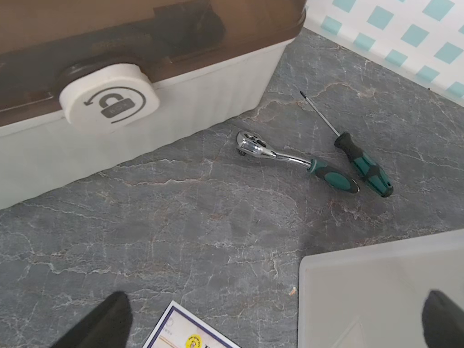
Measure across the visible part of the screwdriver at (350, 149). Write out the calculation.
Physical size ≈ 16.1 cm
Edge pixels: (300, 94), (391, 194)
Size in the image = √((391 - 300)² + (194 - 94)²) = 135 px
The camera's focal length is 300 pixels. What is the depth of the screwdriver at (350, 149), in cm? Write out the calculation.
Distance from the camera = focal length · physical size / size in the image = 300 · 16.1 / 135 = 35.8 cm
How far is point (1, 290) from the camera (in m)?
0.24
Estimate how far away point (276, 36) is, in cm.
24.1
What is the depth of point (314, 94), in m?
0.41
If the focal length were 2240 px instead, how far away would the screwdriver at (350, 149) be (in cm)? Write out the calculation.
Distance from the camera = focal length · physical size / size in the image = 2240 · 16.1 / 135 = 267.1 cm
